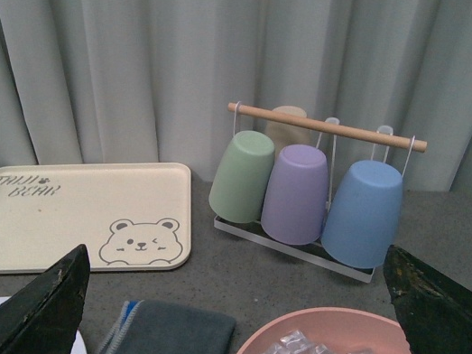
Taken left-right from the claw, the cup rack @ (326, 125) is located 15.7 cm right.
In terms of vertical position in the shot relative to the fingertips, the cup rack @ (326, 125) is further up.
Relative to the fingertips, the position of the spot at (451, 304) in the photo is lower.
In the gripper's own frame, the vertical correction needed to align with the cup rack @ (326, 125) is 11.2 cm down.
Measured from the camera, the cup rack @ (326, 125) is 47.3 cm away.
